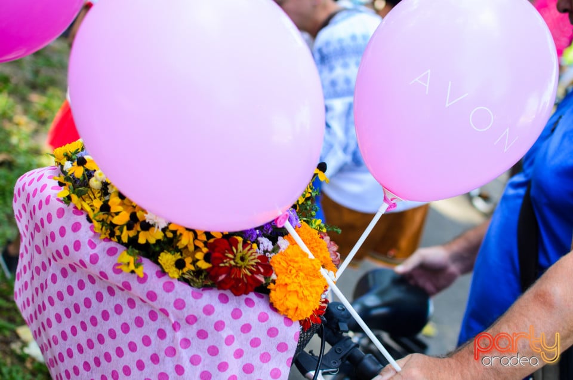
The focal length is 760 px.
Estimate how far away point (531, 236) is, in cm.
125.1
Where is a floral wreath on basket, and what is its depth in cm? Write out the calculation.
Location: (209, 250)
Edges: (59, 192), (324, 278)
Span in pixels = √((324 − 59)² + (278 − 192)²) = 279 px
Physical span ≈ 32.6 cm
Distance from the camera = focal length × physical span / span in pixels = 760 × 32.6 / 279 = 88.8 cm
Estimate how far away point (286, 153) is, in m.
0.806
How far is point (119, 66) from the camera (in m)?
0.769
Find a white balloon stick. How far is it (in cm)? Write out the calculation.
Location: (344, 299)
Edges: (286, 221), (398, 371)
Span in pixels = √((398 − 286)² + (371 − 221)²) = 187 px
Physical span ≈ 23.1 cm
Distance from the camera = focal length × physical span / span in pixels = 760 × 23.1 / 187 = 93.9 cm
